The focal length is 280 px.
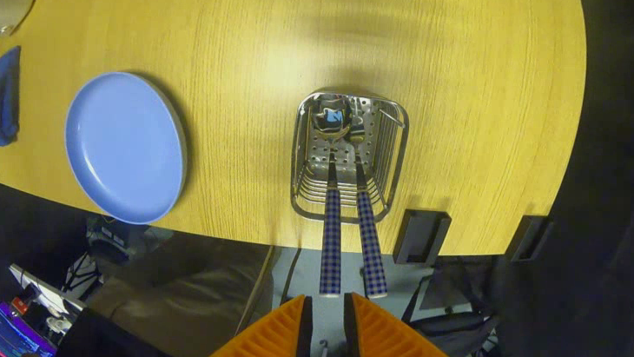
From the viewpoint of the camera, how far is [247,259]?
53.9 cm

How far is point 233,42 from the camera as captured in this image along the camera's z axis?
247mm

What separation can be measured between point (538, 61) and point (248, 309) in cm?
56.9

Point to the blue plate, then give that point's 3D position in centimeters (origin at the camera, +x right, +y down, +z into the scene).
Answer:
[125,146], at (-23.8, -4.8, 29.4)

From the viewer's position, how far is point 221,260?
1.697 feet

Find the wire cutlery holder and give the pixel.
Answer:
[349, 155]

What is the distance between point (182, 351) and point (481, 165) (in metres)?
0.47

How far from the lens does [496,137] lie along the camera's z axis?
0.860ft

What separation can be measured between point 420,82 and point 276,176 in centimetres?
18.7

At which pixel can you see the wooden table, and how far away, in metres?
[377,20], 0.229 metres

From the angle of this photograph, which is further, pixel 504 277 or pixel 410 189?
pixel 504 277

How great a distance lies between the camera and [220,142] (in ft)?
0.96

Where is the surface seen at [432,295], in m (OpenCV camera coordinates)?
(0.580, 0.682, 1.247)

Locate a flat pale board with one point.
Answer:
(5,3)

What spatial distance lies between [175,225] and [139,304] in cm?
20.0

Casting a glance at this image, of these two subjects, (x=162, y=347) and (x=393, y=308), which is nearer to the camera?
(x=162, y=347)

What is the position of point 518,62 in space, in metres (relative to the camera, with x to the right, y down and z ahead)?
(0.213, -0.147, 0.223)

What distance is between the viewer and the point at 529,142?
0.26 meters

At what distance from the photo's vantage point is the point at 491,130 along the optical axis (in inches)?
10.25

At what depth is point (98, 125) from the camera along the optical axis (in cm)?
28.1
